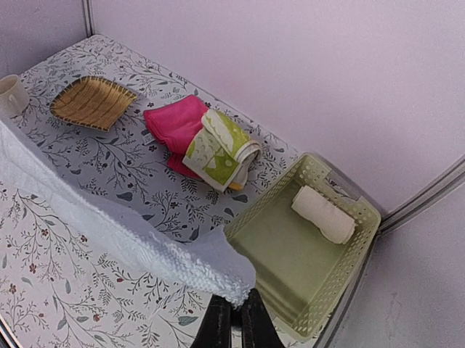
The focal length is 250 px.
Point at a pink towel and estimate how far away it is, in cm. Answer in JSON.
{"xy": [174, 127], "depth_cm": 52.6}
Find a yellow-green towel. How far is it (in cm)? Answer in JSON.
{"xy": [218, 148], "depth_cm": 49.3}
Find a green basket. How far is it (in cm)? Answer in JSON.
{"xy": [342, 283], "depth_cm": 34.6}
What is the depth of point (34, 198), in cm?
39.0
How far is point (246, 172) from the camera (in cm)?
50.3
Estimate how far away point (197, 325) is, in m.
0.343
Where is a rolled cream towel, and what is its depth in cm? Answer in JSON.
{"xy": [322, 214], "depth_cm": 44.2}
